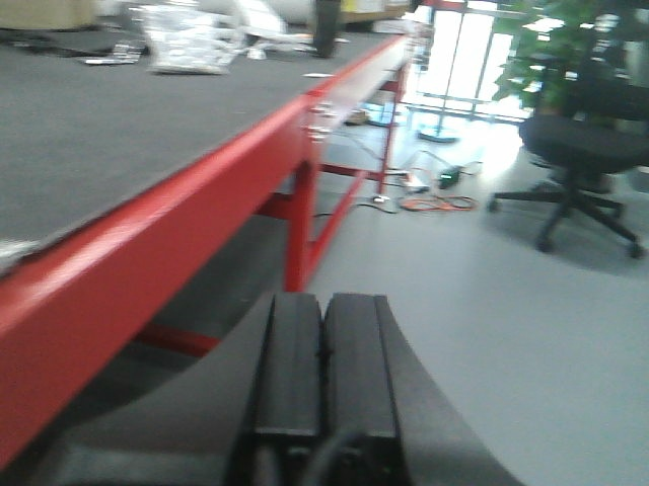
Would the spot at (460, 228) be farther from the viewpoint than the spot at (596, 297)? (yes/no)

yes

Tell me which of the spot at (32, 352) and the spot at (579, 302) is more distant from the lens.

spot at (579, 302)

What's the distance to the spot at (395, 216) from the camera position in m? Roughly is fine. Number only.

2.3

If you measured straight from the spot at (579, 302) to the spot at (460, 228) with a ruler, what would you get in m? Roughly is fine. Number only.

0.6

